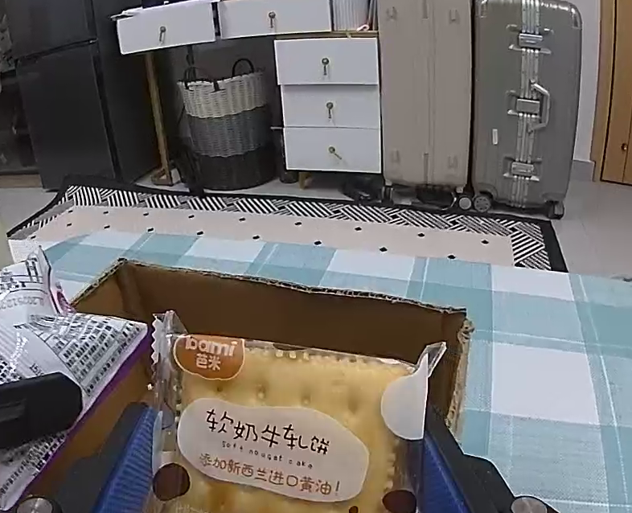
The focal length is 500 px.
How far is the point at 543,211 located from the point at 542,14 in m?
0.673

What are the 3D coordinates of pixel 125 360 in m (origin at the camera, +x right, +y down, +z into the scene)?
(-0.072, 0.039, 0.174)

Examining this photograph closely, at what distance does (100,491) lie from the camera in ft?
0.234

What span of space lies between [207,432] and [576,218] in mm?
1798

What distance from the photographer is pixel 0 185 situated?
7.689ft

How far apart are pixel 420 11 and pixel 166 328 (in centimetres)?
155.9

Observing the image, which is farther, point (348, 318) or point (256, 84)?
point (256, 84)

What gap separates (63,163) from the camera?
80.15 inches

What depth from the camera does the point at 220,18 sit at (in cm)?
156.9

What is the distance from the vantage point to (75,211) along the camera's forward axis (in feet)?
6.123

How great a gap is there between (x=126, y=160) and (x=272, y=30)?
870 millimetres

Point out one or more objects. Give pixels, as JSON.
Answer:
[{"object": "clear-wrapped cracker pack", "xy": [286, 459]}]

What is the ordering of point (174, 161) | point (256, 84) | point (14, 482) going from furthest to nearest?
point (174, 161)
point (256, 84)
point (14, 482)

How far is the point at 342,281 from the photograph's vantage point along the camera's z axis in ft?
1.426

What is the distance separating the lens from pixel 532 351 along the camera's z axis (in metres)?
0.340

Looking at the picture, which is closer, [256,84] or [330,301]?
[330,301]

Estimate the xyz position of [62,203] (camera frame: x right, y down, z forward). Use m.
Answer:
(-1.109, -0.251, 1.962)

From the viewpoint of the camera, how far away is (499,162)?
1.551m
